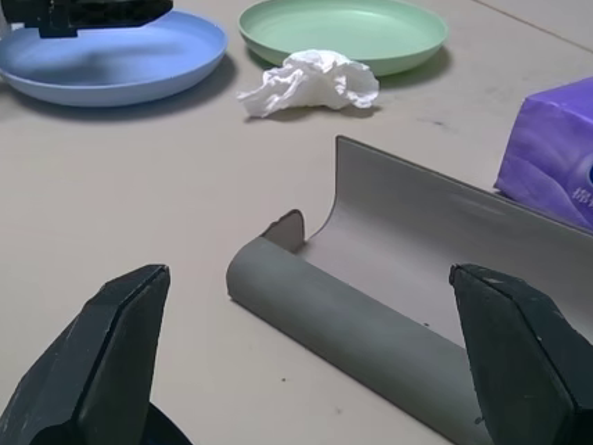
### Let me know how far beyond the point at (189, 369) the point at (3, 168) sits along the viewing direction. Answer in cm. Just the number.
11.1

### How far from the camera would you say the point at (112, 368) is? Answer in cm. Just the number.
8.8

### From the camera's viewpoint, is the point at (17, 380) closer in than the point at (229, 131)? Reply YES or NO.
YES

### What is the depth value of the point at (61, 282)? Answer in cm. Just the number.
25.0

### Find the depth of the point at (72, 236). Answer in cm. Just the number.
27.9

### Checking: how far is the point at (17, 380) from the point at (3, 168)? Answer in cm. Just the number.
17.3

